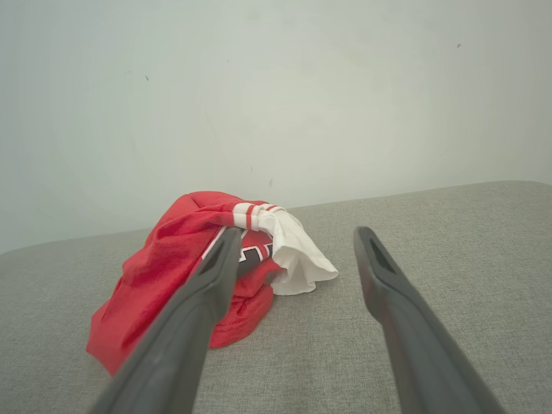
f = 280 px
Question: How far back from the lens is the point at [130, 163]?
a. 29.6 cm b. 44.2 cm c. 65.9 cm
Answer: c. 65.9 cm

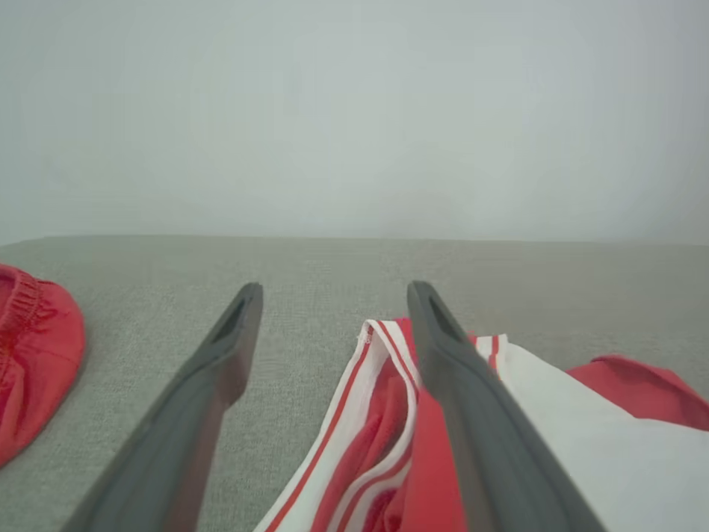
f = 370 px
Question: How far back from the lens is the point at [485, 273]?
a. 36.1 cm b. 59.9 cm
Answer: a. 36.1 cm

